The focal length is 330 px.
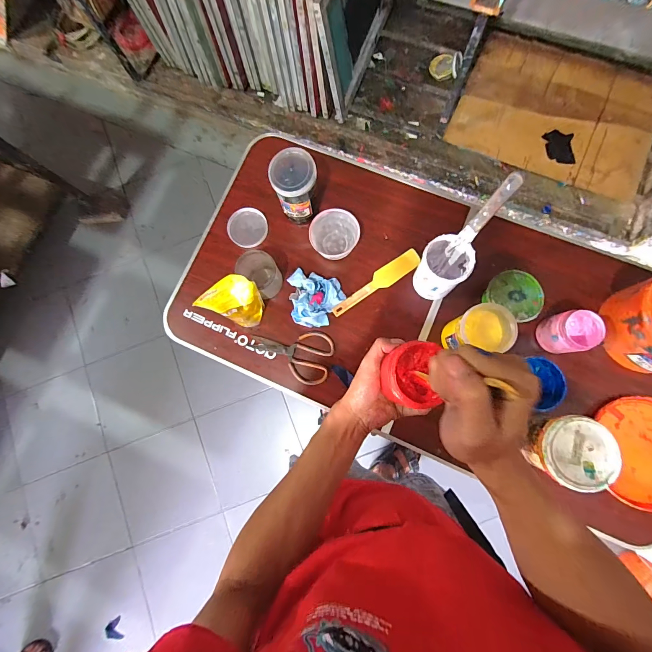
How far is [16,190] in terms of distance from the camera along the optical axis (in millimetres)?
1280

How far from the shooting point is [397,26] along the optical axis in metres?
1.590

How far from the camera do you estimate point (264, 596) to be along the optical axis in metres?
0.333

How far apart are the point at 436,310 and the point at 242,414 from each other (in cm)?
97.3

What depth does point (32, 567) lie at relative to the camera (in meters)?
1.358

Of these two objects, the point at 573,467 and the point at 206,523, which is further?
the point at 206,523

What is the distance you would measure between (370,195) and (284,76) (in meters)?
0.906

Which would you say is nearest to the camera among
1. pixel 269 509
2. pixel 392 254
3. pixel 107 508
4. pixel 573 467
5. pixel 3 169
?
pixel 269 509

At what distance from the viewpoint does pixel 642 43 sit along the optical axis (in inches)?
55.66

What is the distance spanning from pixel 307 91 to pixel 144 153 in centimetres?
88.3

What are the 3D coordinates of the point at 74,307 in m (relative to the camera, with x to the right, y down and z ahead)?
(-1.161, -0.084, 1.519)

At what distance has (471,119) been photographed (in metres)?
1.436

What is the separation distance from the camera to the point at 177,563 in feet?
4.515

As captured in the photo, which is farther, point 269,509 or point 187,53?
point 187,53

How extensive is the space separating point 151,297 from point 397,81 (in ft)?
5.068

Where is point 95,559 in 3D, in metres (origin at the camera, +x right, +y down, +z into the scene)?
(-0.941, 0.953, 1.340)

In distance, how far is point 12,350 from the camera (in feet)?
4.692

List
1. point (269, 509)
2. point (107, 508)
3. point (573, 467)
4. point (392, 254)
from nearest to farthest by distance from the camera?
point (269, 509), point (573, 467), point (392, 254), point (107, 508)

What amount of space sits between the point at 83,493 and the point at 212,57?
1936 millimetres

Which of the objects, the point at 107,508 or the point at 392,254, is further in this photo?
the point at 107,508

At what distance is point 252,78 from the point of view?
1.479 meters

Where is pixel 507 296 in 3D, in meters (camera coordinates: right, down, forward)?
(0.391, -0.063, 0.708)

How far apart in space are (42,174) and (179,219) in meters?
0.534
